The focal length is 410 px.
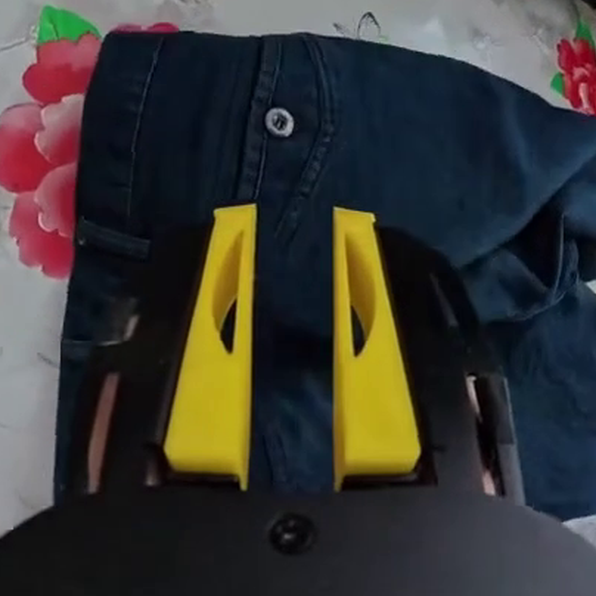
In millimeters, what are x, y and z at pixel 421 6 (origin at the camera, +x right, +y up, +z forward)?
(127, 286, 334)

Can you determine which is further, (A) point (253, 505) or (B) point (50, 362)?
(B) point (50, 362)

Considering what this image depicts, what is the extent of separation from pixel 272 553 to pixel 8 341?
281 millimetres

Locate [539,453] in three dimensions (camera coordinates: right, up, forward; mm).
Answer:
(248, -174, 383)

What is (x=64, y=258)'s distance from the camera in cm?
26.1

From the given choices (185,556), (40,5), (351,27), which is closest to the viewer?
(185,556)

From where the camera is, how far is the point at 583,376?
0.38 m

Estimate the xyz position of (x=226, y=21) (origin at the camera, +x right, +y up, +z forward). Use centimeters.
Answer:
(-5.9, 21.7, 27.7)

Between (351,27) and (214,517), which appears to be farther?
(351,27)

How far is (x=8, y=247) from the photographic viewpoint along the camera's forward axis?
0.813 feet

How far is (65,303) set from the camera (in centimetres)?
26.3

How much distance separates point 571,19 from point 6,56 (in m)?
0.67

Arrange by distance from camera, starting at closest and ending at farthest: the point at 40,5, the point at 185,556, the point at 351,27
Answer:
the point at 185,556 → the point at 40,5 → the point at 351,27

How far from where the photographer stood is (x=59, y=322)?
10.33 inches

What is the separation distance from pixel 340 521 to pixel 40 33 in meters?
0.35

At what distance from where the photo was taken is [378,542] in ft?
0.17

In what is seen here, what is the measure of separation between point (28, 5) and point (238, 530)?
36.9 centimetres

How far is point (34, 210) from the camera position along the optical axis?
25.1cm

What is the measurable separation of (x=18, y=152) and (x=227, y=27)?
0.19 meters

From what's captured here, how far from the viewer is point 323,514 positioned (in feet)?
0.18

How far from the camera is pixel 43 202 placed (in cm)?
25.2

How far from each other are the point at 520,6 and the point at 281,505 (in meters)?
0.57

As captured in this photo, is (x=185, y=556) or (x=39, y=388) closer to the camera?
(x=185, y=556)
